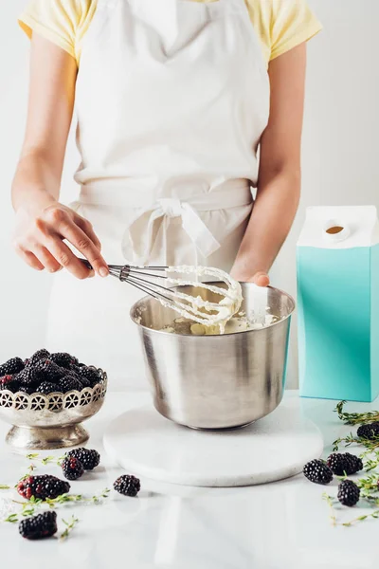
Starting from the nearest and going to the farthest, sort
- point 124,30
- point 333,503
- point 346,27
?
1. point 333,503
2. point 124,30
3. point 346,27

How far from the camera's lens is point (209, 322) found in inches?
49.5

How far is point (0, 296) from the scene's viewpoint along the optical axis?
109 inches

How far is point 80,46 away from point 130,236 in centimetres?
50

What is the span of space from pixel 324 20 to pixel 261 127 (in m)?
0.89

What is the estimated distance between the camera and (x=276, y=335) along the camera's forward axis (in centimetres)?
119

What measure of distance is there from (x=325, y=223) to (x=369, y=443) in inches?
17.9

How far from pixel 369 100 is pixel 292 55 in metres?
0.79

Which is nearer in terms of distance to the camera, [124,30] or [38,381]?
[38,381]

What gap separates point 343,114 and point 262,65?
841 mm

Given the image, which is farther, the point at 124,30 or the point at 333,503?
the point at 124,30

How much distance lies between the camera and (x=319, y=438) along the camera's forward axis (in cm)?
121

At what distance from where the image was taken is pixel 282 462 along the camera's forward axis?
112 cm

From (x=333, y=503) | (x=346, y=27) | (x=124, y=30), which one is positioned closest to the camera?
(x=333, y=503)

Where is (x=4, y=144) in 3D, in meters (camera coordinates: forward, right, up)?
(2.67, -0.69, 0.52)

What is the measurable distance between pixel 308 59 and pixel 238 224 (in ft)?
3.28

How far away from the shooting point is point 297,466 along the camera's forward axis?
43.8 inches

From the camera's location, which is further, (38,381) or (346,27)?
(346,27)

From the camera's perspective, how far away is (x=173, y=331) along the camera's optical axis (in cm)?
137

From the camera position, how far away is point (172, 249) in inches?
71.1

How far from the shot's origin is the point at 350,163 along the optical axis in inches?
103

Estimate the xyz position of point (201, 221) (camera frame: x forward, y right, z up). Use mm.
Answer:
(1720, 29, 152)

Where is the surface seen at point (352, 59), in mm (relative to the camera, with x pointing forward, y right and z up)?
(2527, 579, 797)
